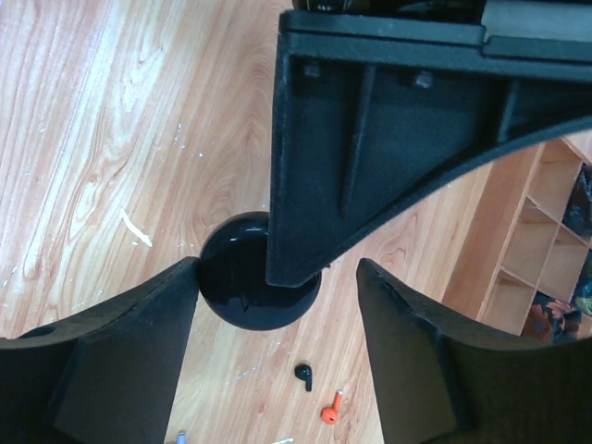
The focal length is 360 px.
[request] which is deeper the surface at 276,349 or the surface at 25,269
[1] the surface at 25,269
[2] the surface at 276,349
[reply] 2
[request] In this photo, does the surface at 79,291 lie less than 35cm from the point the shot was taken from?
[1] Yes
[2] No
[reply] 1
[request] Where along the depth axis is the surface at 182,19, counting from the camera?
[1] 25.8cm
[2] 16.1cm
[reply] 1
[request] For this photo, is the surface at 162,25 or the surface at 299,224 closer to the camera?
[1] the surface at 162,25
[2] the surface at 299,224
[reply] 2
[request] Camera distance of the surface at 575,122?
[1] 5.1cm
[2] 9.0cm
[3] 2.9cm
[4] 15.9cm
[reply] 2
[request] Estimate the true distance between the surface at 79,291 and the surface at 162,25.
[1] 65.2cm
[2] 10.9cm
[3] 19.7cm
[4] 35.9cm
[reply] 3
